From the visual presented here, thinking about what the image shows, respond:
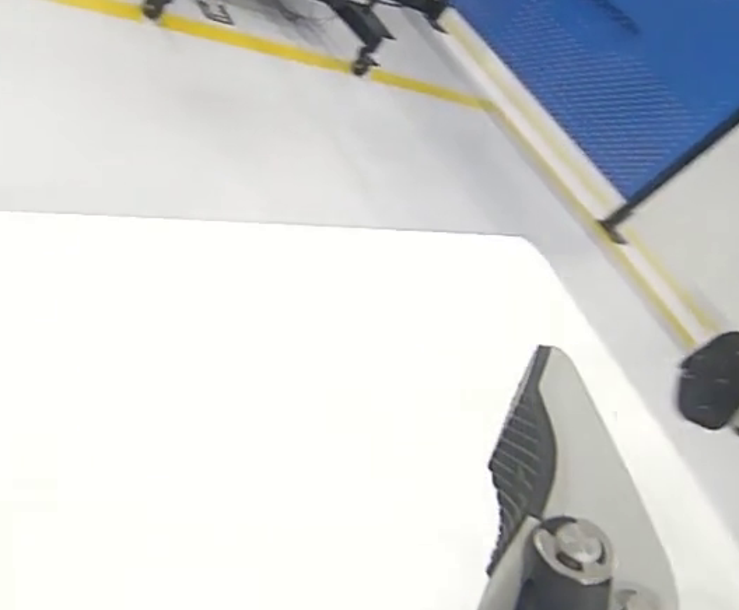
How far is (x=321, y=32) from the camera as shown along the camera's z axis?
2800 millimetres

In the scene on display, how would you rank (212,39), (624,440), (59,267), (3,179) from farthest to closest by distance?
(212,39) → (3,179) → (624,440) → (59,267)

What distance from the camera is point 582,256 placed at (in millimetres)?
3044

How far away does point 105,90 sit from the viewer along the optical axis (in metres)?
1.703

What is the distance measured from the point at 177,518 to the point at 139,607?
0.049m

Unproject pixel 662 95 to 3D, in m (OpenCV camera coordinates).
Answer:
(1.219, -0.884, 3.160)

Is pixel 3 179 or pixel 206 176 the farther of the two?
pixel 206 176

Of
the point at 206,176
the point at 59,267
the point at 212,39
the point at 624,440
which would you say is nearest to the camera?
the point at 59,267

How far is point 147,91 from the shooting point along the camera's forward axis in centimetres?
181.5

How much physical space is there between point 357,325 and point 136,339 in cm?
19.0

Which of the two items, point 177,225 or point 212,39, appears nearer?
point 177,225

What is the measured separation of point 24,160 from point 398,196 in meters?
1.294

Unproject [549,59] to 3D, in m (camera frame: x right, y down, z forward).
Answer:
(0.824, -1.149, 3.407)

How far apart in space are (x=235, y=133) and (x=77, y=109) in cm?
51.1

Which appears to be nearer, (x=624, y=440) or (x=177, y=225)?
(x=177, y=225)

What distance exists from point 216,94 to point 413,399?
1.754 m

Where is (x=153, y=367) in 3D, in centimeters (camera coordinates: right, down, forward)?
(-12.1, 3.5, 36.8)

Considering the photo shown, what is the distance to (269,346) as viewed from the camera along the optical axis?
44.0 cm

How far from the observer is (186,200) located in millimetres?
1656

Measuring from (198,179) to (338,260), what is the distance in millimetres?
1293

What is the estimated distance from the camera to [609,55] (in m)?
3.256

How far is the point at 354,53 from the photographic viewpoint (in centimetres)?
289.3

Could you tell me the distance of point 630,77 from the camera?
321.9cm
